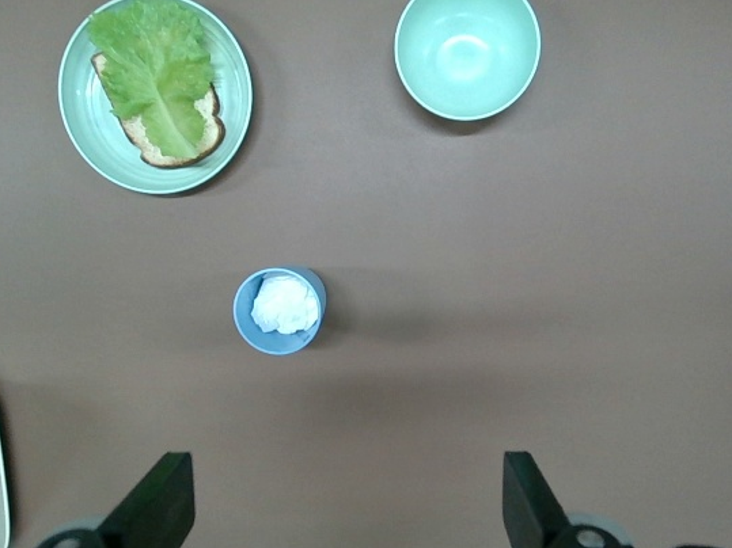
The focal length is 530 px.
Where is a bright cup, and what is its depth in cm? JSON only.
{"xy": [275, 343], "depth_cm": 50.0}
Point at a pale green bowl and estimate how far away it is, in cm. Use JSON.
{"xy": [467, 41], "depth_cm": 52.3}
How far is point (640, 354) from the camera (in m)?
0.558
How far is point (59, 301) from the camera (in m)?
0.576
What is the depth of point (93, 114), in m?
0.543
